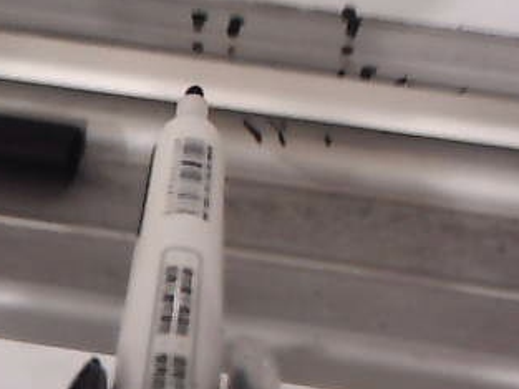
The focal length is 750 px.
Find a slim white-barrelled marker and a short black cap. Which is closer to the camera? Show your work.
Slim white-barrelled marker: pixel (171, 325), depth ≈ 10.4 cm
Short black cap: pixel (10, 144), depth ≈ 18.1 cm
Comparison: 10.4 < 18.1
Answer: slim white-barrelled marker
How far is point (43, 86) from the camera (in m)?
0.197
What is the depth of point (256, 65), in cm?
18.8
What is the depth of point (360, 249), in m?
0.171
